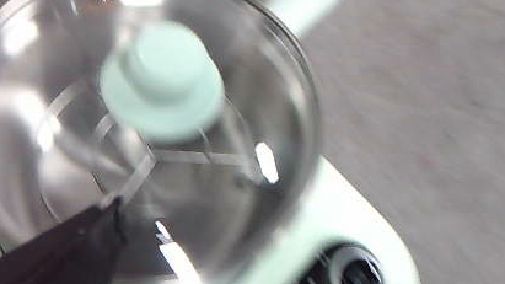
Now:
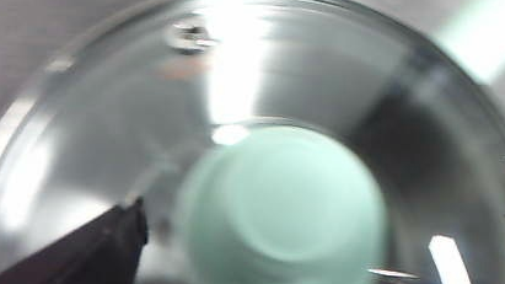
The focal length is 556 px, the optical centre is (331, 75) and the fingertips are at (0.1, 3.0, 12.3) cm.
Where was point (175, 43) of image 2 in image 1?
out of view
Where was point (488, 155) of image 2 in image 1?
[291, 70]
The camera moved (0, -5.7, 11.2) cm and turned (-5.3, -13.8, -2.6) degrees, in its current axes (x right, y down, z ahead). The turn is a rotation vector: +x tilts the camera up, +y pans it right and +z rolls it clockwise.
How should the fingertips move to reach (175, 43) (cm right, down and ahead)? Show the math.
Same point in image 1: out of view, so can't triangulate
Depth by eye ≈ 16.8 cm
Right of the camera = (x − centre x) × depth / focal length = (175 − 331) × 16.8 / 556 = -4.7 cm
Down from the camera = (y − centre y) × depth / focal length = (43 − 75) × 16.8 / 556 = -1.0 cm
Offset = (right, down, depth) − fingertips = (-4.7, -1.0, 16.8) − (0.1, 3.0, 12.3) = (-4.8, -4.0, 4.5) cm
Would closing now pinch that exact spot? no
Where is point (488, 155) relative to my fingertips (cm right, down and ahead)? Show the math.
Same point in image 1: (291, 70)
Lens distortion: small
Corrected for the turn = (291, 70) rotated by (5.3, 13.8, 2.6) degrees = (428, 19)
Shift in y = 19 − 155 = -136 px
Pixels from centre = 19 − 75 = -56 px
Depth = (focal length × move down − pixels from centre × move ahead) / shift = (556 × (-5.7) − (-56) × 11.2) / (-136) = (-3169.2 − (-627.2)) / (-136) = -2542 / (-136) = 18.7 cm
Right of the camera = (x − centre x) × depth / focal length = (488 − 331) × 18.7 / 556 = 5.3 cm
Down from the camera = (y − centre y) × depth / focal length = (155 − 75) × 18.7 / 556 = 2.7 cm
Offset = (right, down, depth) − fingertips = (5.3, 2.7, 18.7) − (0.1, 3.0, 12.3) = (5.2, -0.3, 6.4) cm
Would closing now pinch that exact spot? no
